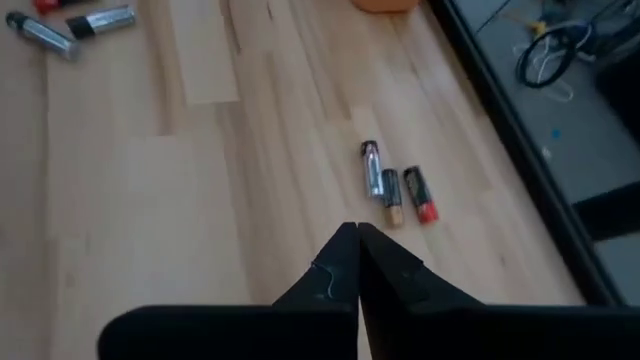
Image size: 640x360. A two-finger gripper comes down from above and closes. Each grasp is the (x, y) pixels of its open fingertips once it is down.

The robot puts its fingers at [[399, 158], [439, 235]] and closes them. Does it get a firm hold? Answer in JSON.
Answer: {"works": true}

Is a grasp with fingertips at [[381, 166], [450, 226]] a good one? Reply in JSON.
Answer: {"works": false, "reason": "slips"}

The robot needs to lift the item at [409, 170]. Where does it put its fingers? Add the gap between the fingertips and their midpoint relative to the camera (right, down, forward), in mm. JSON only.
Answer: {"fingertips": [[392, 154], [442, 241]], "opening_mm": 85, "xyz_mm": [80, 12, 277]}

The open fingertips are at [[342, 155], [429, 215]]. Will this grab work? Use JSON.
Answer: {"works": false, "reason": "blocked"}

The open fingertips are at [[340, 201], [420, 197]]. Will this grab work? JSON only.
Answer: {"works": false, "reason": "blocked"}

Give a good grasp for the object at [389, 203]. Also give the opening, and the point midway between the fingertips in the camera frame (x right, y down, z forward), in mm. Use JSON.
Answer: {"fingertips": [[357, 185], [400, 182]], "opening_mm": 40, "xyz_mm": [47, 2, 272]}

